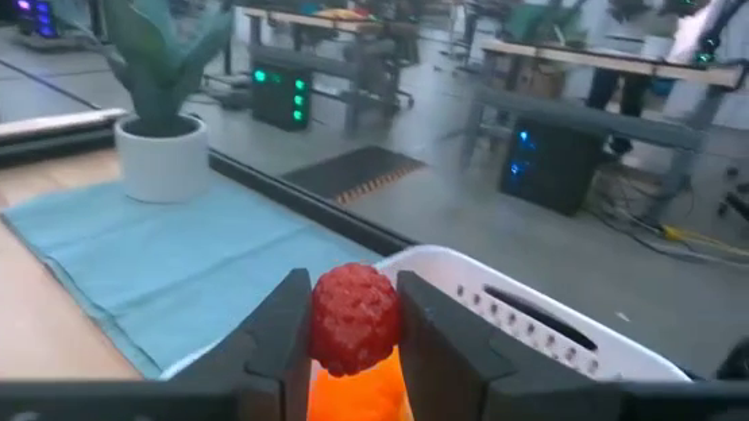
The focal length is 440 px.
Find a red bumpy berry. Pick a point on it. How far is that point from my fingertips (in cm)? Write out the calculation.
Where the fingertips would meet: at (357, 296), depth: about 10.9 cm
Red bumpy berry: at (356, 316), depth: about 9.7 cm
Forward = object depth - fingertip depth = 9.7 - 10.9 = -1.2 cm
Right of the fingertips: about -0.1 cm
Down from the fingertips: about 0.2 cm
Total distance = sqrt(forward^2 + right^2 + down^2) = sqrt((-1.2)^2 + (-0.1)^2 + 0.2^2) = 1.2 cm
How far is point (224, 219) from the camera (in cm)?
46.4
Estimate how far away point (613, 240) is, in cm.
225.1
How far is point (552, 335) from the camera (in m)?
0.239
